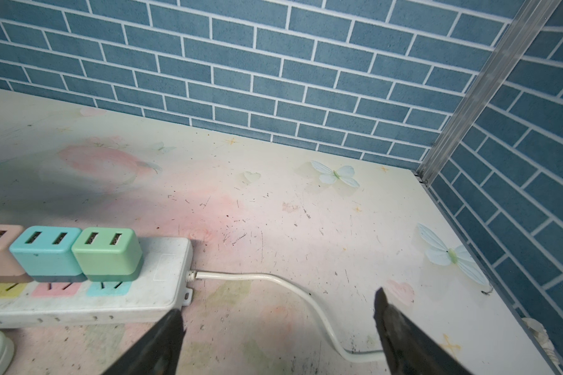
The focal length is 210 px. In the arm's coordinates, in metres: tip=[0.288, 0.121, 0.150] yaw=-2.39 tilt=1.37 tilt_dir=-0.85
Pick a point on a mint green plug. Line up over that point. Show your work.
Mint green plug: at (107, 252)
Where the gripper would land: below the picture
Gap right in the picture ~ -0.132 m
Gap up in the picture ~ 0.068 m
Picture right, in the arm's axes = (cos(yaw), sin(yaw)) = (cos(-2.39), sin(-2.39)) = (-0.731, -0.683)
Picture up, in the arm's axes = (-sin(yaw), cos(yaw)) = (0.683, -0.731)
Move = gap right * picture right + gap up * picture up = -0.132 * (-0.731, -0.683) + 0.068 * (0.683, -0.731) = (0.143, 0.040) m
Goal = tip + move = (0.288, 0.121) + (0.143, 0.040) = (0.431, 0.161) m
Distance to move = sqrt(0.143**2 + 0.040**2) = 0.148 m
Lined up before moving (within 0.02 m)? 0.148 >= 0.02, so no
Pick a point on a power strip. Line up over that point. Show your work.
Power strip: at (32, 304)
Where the gripper would land: below the picture
Gap right in the picture ~ -0.195 m
Gap up in the picture ~ 0.046 m
Picture right, in the arm's axes = (cos(yaw), sin(yaw)) = (cos(-2.39), sin(-2.39)) = (-0.731, -0.683)
Picture up, in the arm's axes = (-sin(yaw), cos(yaw)) = (0.683, -0.731)
Move = gap right * picture right + gap up * picture up = -0.195 * (-0.731, -0.683) + 0.046 * (0.683, -0.731) = (0.174, 0.100) m
Goal = tip + move = (0.288, 0.121) + (0.174, 0.100) = (0.462, 0.221) m
Distance to move = sqrt(0.174**2 + 0.100**2) = 0.201 m
Lined up before moving (within 0.02 m)? 0.201 >= 0.02, so no
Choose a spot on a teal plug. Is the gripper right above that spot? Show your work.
Teal plug: at (40, 249)
Where the gripper would land: below the picture
Gap right in the picture ~ -0.181 m
Gap up in the picture ~ 0.066 m
Picture right, in the arm's axes = (cos(yaw), sin(yaw)) = (cos(-2.39), sin(-2.39)) = (-0.731, -0.683)
Picture up, in the arm's axes = (-sin(yaw), cos(yaw)) = (0.683, -0.731)
Move = gap right * picture right + gap up * picture up = -0.181 * (-0.731, -0.683) + 0.066 * (0.683, -0.731) = (0.177, 0.075) m
Goal = tip + move = (0.288, 0.121) + (0.177, 0.075) = (0.465, 0.196) m
Distance to move = sqrt(0.177**2 + 0.075**2) = 0.192 m
Lined up (within 0.02 m)? 0.192 >= 0.02, so no
